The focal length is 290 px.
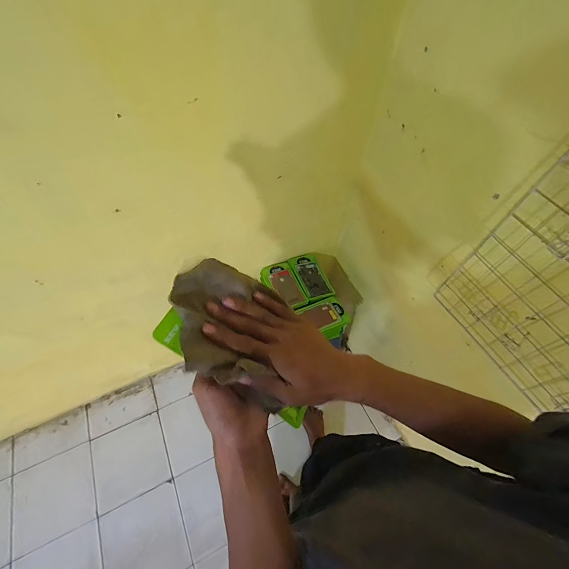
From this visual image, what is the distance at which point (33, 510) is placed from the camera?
1142 millimetres

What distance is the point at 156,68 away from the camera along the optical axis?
576 millimetres

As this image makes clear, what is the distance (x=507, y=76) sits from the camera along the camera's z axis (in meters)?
0.52

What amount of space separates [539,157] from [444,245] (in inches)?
11.06

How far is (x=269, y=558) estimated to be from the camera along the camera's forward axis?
0.29m

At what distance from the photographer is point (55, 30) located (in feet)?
1.56

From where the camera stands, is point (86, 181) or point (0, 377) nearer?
point (86, 181)

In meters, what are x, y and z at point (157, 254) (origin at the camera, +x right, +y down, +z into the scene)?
(-0.366, -0.088, 0.830)

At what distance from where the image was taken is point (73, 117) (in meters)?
0.54

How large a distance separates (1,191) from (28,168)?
3.13 inches

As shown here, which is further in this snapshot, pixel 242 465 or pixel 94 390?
pixel 94 390

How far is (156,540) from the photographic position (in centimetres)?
111.5

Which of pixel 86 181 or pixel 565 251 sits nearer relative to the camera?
pixel 565 251

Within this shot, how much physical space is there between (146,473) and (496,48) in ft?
5.51

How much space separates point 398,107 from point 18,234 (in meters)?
0.96

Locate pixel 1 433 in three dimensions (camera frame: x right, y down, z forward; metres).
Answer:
(-1.209, 0.634, 1.226)

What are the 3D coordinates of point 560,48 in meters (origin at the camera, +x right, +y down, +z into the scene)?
(0.433, -0.370, 0.451)

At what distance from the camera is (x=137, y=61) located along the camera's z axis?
1.830 feet

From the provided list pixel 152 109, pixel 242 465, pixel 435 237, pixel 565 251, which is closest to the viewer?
pixel 242 465

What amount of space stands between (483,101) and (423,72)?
6.57 inches

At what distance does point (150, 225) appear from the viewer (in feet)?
2.48

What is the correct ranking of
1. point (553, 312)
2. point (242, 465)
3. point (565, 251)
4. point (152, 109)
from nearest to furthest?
point (242, 465) < point (565, 251) < point (553, 312) < point (152, 109)

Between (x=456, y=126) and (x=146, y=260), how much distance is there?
33.57 inches
